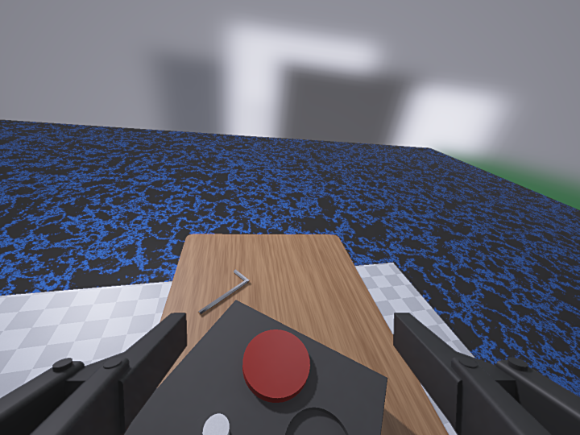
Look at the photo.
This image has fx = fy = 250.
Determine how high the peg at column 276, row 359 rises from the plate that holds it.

0.007 meters

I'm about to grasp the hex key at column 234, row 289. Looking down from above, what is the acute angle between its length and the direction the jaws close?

50°

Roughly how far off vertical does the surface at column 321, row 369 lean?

90°

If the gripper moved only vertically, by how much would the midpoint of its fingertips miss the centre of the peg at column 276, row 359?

0.030 meters

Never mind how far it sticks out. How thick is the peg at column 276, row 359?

0.049 meters

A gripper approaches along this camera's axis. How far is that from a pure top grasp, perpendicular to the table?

59°

